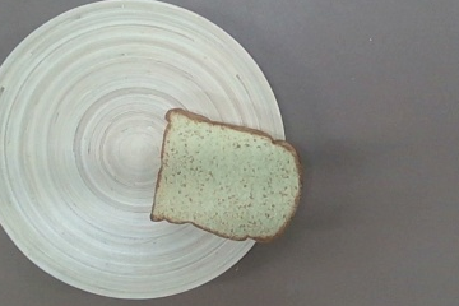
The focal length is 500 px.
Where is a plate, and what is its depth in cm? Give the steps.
Pixel: (78, 100)
Opposite edges: (84, 290), (166, 4)
Size in the image = √((166 - 84)² + (290 - 4)²) = 298 px
Actual size ≈ 30.2 cm
Distance from the camera = focal length × actual size / size in the image = 500 × 30.2 / 298 = 50.7 cm
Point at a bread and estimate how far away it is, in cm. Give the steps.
Pixel: (228, 180)
Opposite edges: (161, 163), (298, 196)
Size in the image = √((298 - 161)² + (196 - 163)²) = 141 px
Actual size ≈ 14.0 cm
Distance from the camera = focal length × actual size / size in the image = 500 × 14.0 / 141 = 49.6 cm
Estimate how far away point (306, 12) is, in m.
0.50
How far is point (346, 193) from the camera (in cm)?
53.2
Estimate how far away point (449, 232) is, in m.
0.54
